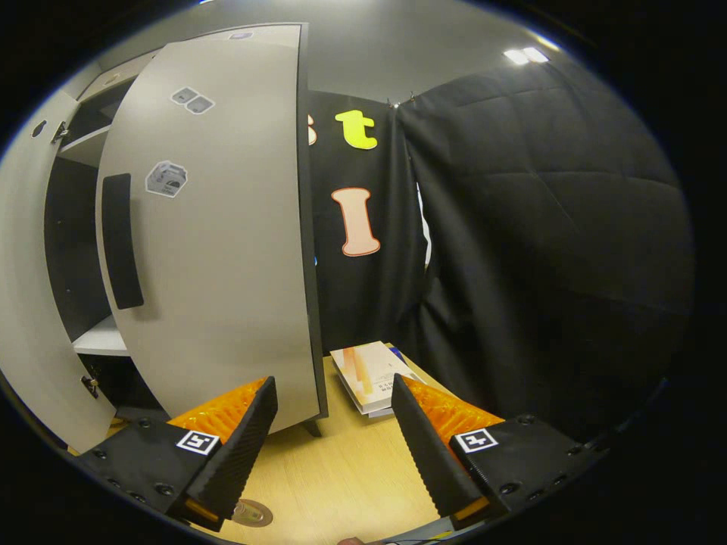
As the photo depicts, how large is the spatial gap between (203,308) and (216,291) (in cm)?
2.9

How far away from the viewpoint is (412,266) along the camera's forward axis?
111.8 cm

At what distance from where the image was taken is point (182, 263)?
213 mm

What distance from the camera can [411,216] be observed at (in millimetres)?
1098

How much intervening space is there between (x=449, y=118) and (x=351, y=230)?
2.382 feet

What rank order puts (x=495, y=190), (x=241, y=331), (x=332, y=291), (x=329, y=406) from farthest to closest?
(x=332, y=291), (x=495, y=190), (x=329, y=406), (x=241, y=331)

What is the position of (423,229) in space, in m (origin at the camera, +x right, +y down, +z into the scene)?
(0.293, -0.232, 1.125)

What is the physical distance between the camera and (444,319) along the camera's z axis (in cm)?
106.9

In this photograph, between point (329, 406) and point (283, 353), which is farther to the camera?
point (329, 406)

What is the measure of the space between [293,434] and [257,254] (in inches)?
19.79

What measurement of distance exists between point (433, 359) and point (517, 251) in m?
0.732

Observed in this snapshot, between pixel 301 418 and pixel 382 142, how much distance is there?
1276mm

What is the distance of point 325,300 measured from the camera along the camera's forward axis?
3.110ft

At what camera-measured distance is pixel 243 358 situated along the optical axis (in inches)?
10.98

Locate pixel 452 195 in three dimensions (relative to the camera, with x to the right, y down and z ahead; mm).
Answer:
(380, -362, 922)

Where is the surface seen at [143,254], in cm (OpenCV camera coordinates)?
(-23.3, -2.4, 17.9)

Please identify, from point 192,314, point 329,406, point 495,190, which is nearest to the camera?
point 192,314

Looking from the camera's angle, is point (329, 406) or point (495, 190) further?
point (495, 190)

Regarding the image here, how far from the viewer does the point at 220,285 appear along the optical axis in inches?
9.76

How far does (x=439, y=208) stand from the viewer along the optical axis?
1003 mm

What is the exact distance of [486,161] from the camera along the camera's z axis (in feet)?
2.340

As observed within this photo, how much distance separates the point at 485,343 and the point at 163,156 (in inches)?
42.48

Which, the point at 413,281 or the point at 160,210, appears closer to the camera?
the point at 160,210
